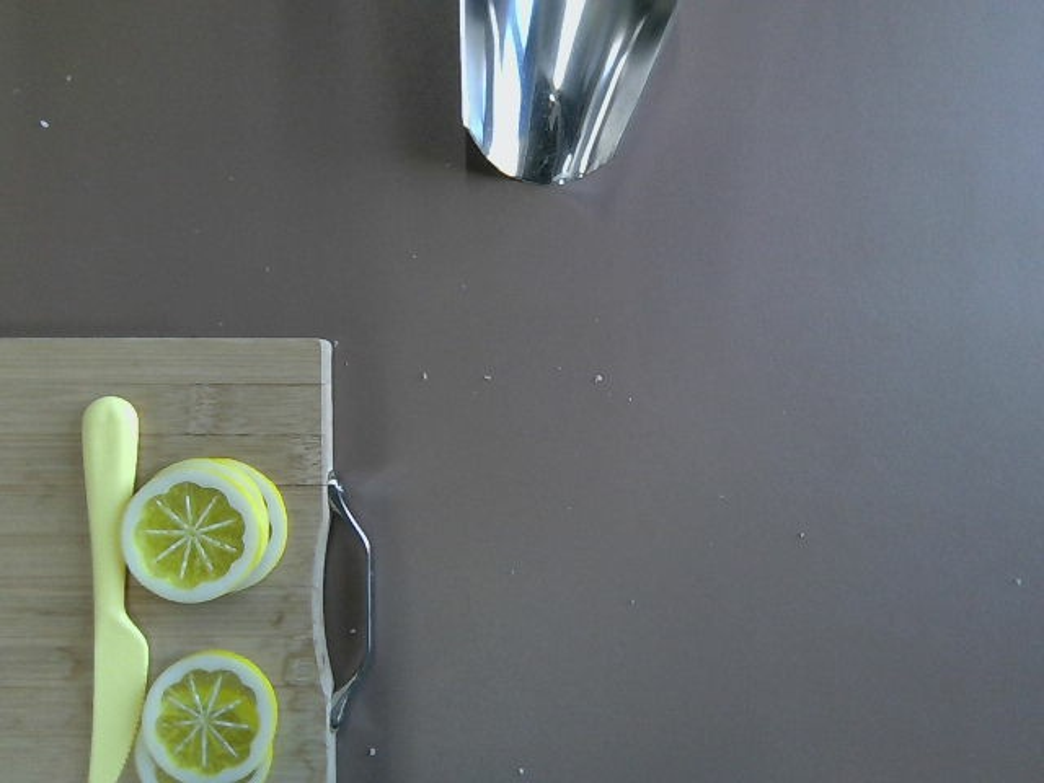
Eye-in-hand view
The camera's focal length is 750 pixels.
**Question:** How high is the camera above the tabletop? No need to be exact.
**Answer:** The camera is at 35 centimetres.

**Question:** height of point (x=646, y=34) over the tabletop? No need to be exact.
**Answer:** Its height is 2 centimetres.

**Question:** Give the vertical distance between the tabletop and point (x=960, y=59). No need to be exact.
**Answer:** Its height is 0 centimetres.

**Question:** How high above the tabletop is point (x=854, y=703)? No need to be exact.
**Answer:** Its height is 0 centimetres.

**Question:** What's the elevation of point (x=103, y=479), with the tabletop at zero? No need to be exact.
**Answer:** It's 3 centimetres up.

